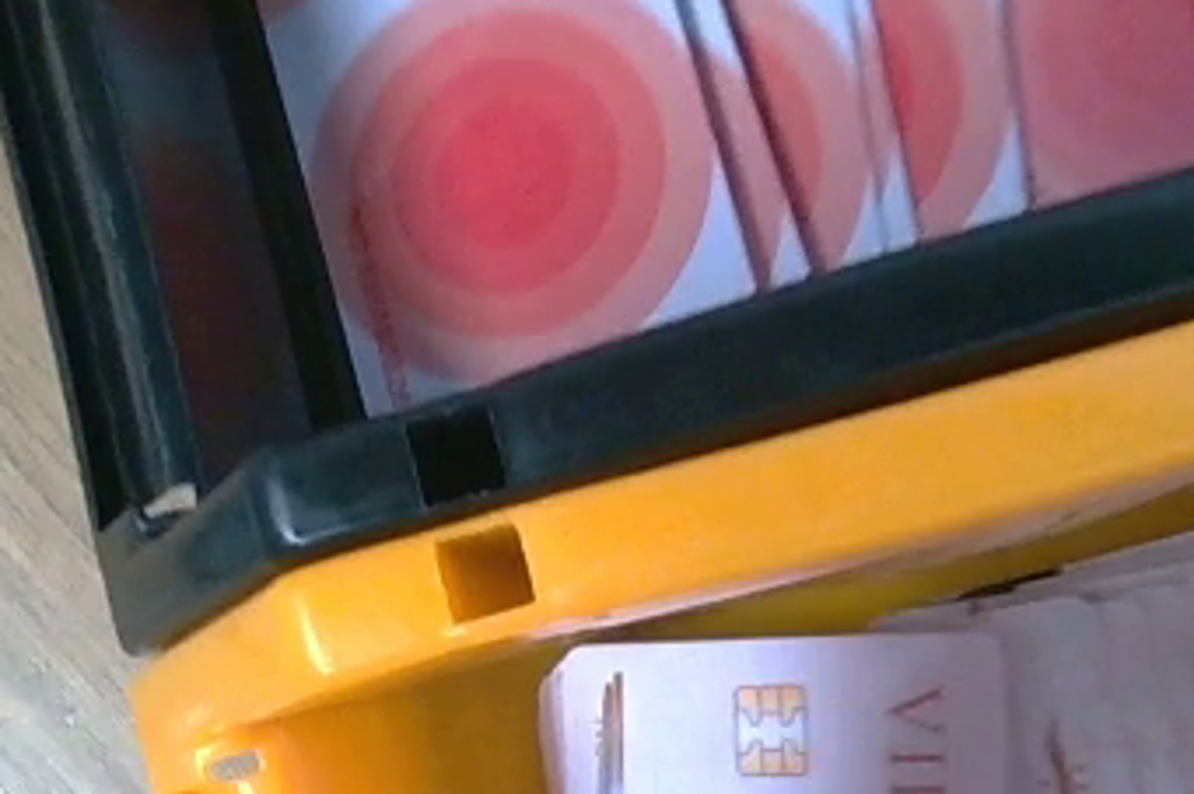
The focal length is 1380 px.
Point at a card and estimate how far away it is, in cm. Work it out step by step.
Position in the image: (488, 82)
Opposite edges: (290, 110), (677, 1)
Size in the image = sqrt((677 - 290)**2 + (110 - 1)**2) = 402 px
Physical size ~ 5.4 cm
Distance = focal length * physical size / size in the image = 1380 * 5.4 / 402 = 18.5 cm
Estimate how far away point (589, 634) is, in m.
0.175
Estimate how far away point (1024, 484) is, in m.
0.107
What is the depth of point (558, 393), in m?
0.110
